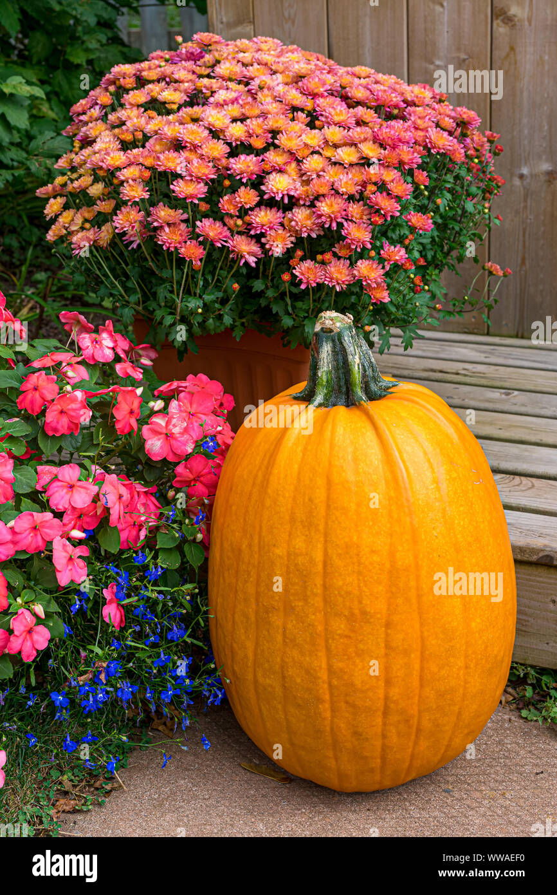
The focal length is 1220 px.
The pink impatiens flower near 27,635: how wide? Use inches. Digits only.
1.7

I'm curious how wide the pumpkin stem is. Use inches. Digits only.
3.4

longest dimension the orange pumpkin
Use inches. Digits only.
16.0

